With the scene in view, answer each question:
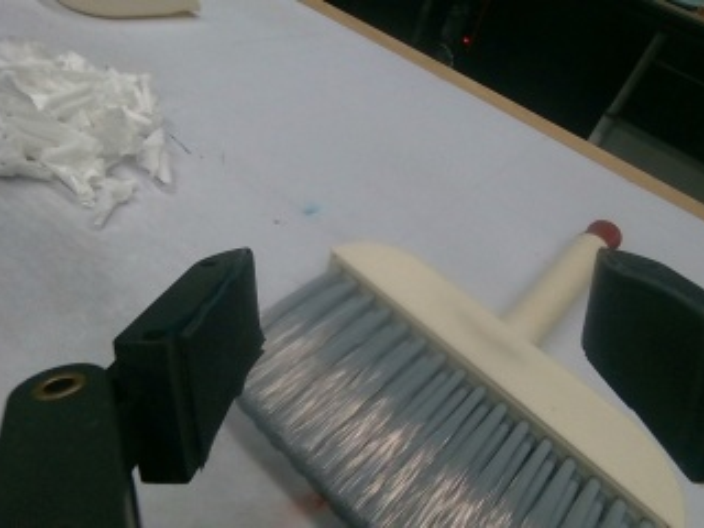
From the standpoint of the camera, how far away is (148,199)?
238mm

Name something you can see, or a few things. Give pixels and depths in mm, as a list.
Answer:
- brush (491, 353): 195 mm

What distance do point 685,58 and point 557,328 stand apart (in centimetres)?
150.9

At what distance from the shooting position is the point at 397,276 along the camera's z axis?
0.730 feet

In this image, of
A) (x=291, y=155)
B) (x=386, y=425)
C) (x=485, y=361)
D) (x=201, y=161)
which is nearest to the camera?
(x=386, y=425)

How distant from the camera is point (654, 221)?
0.354 metres

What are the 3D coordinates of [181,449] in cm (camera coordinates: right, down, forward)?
(-2.4, 2.6, 6.9)

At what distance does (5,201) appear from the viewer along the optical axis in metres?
0.217

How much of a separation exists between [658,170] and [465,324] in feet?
5.362

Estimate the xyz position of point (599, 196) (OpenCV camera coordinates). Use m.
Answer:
(0.193, -0.052, 0.360)

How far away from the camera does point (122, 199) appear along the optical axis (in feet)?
0.766

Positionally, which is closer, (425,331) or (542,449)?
(542,449)

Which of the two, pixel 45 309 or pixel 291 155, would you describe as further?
pixel 291 155

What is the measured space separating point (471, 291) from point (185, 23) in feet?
1.118

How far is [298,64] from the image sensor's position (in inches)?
16.05

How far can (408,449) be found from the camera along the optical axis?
0.159 metres

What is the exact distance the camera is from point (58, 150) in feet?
0.798

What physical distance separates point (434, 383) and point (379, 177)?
6.35 inches
